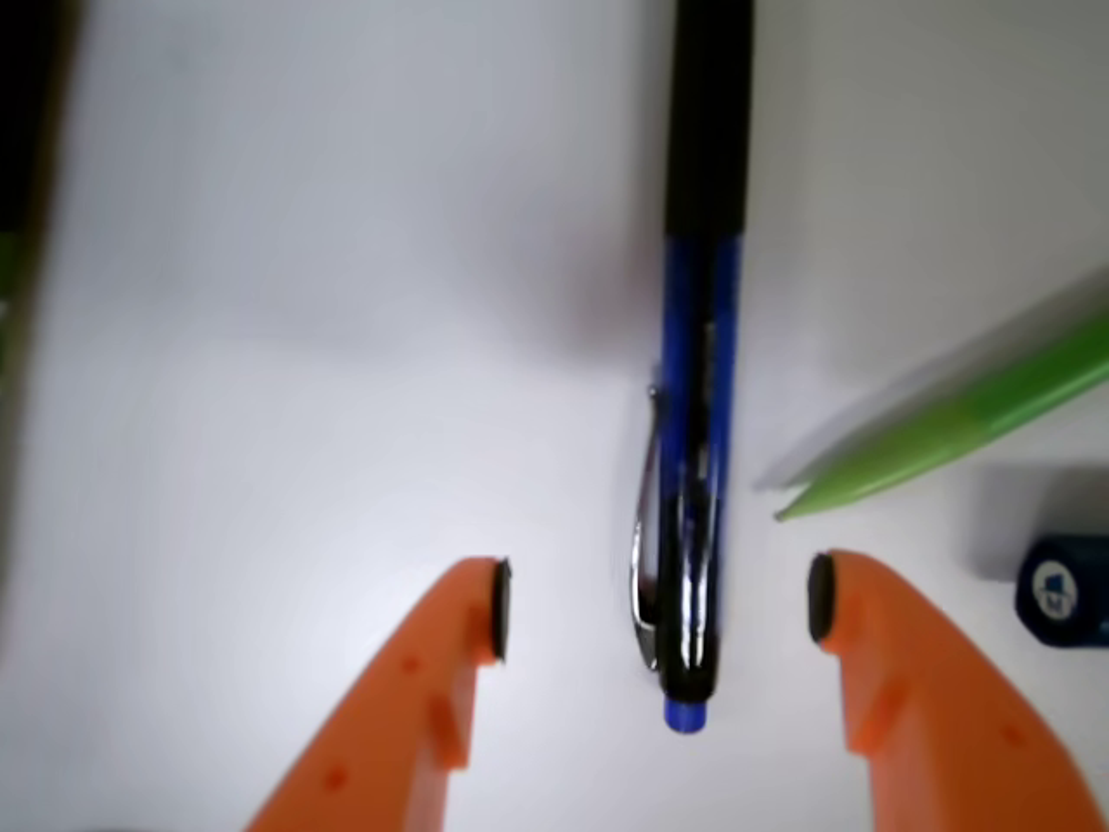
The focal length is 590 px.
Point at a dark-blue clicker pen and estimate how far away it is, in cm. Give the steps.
Location: (695, 503)
Edges: (660, 363), (733, 367)
Size in the image = √((733 - 660)² + (367 - 363)²) = 73 px
Physical size ≈ 1.0 cm
Distance = focal length · physical size / size in the image = 590 · 1.0 / 73 = 8.1 cm
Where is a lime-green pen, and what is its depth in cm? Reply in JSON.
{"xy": [971, 425], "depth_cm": 8.4}
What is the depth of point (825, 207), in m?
0.083
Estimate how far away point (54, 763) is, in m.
0.111
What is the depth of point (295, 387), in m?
0.088
